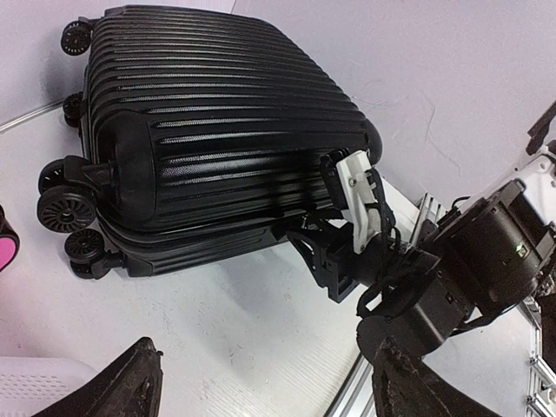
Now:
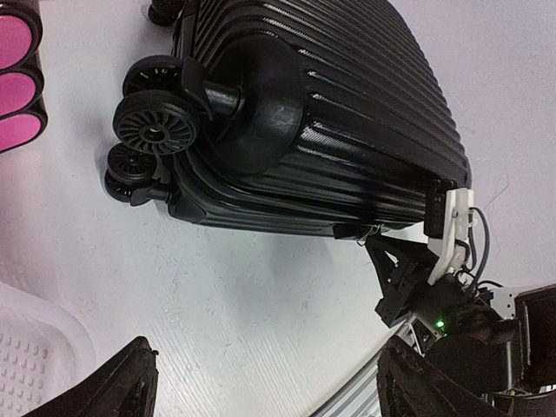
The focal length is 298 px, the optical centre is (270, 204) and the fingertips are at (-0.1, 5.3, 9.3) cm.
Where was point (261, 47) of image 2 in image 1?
[116, 124]
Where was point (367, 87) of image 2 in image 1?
[218, 110]
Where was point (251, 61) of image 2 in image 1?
[114, 136]
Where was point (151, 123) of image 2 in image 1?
[60, 210]
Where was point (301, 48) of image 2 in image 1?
[149, 109]
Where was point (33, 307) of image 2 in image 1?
[50, 365]
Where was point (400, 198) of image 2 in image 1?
[302, 185]
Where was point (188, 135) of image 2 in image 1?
[88, 209]
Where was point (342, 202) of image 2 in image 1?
[251, 210]
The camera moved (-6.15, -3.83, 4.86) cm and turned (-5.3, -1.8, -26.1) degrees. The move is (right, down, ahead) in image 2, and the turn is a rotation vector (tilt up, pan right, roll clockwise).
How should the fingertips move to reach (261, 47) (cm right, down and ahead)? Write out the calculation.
Match in image 1: (116, 124)
Lens distortion: too large to triangulate
Estimated depth ≈ 16.2 cm
Right of the camera ≈ -0.6 cm
Down from the camera ≈ -9.4 cm
Offset = (right, down, depth) - fingertips = (-0.6, -9.4, 16.2) - (-0.1, 5.3, 9.3) = (-0.5, -14.7, 6.9) cm
Between the fingers? no
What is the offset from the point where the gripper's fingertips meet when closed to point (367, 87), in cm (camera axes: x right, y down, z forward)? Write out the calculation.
Match in image 1: (218, 110)
Lens distortion: too large to triangulate
Estimated depth ≈ 21.4 cm
Right of the camera ≈ 7.7 cm
Down from the camera ≈ -9.2 cm
Offset = (right, down, depth) - fingertips = (7.7, -9.2, 21.4) - (-0.1, 5.3, 9.3) = (7.8, -14.5, 12.1) cm
Between the fingers? no
